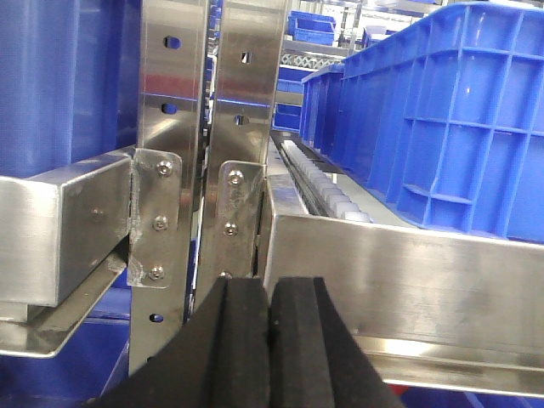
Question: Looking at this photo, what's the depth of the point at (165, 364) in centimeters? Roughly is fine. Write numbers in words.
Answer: Seven centimetres.

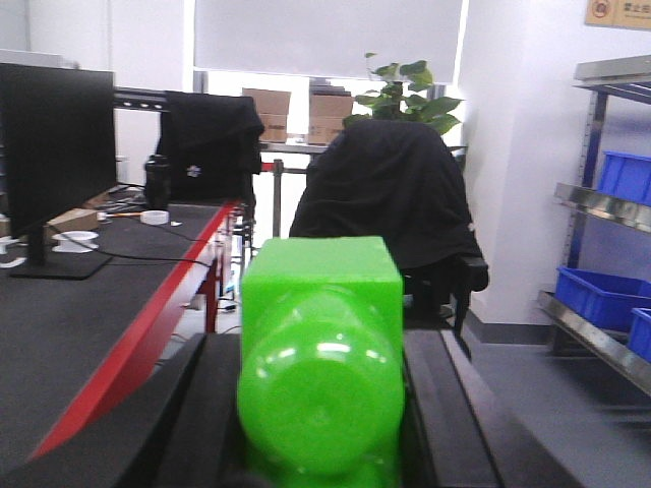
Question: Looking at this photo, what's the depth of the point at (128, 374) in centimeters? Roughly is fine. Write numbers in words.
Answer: Seventy-nine centimetres.

